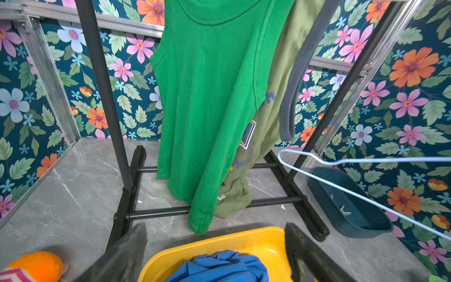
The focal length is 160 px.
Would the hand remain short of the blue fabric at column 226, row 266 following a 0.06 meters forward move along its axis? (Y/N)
Y
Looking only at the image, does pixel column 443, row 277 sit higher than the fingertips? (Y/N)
N
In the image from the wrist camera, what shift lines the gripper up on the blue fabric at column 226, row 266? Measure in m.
right by 0.017 meters / down by 0.266 meters
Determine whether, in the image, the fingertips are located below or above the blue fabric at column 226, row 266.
above
